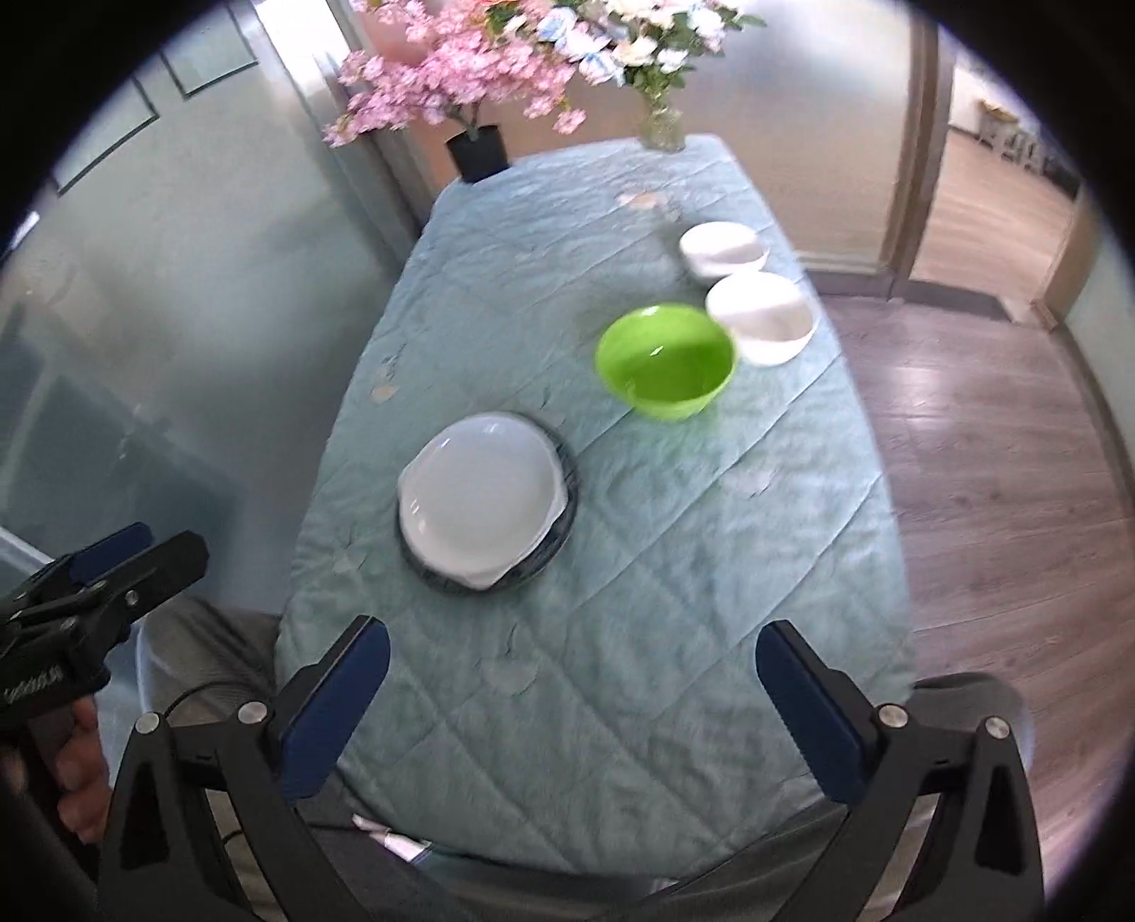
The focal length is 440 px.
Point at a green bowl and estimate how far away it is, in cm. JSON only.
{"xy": [667, 359], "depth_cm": 39.9}
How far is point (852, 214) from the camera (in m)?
0.846
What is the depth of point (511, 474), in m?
0.374
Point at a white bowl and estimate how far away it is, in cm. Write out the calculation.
Position in the image: (482, 494)
Edges: (418, 558), (543, 433)
Apparent size = sqrt((543 - 418)**2 + (558 - 433)**2) = 177 px
Actual size ~ 14.8 cm
Distance = focal length * actual size / apparent size = 440 * 14.8 / 177 = 36.8 cm
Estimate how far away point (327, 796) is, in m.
0.273
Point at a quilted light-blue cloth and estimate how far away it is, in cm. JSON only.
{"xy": [585, 718], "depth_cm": 28.4}
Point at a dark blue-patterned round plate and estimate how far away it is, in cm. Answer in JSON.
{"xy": [561, 526], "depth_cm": 33.9}
